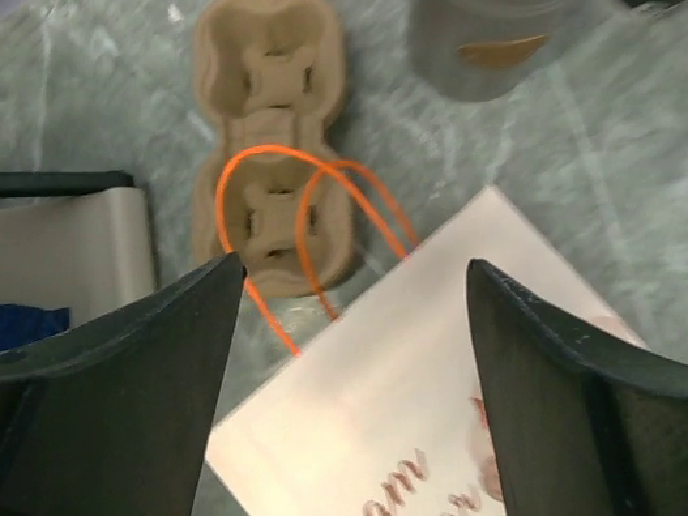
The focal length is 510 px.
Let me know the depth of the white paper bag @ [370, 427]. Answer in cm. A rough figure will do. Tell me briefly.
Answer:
26cm.
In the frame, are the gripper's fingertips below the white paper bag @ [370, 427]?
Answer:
No.
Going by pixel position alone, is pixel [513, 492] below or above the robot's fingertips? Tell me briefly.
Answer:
In the photo, pixel [513, 492] is below the robot's fingertips.
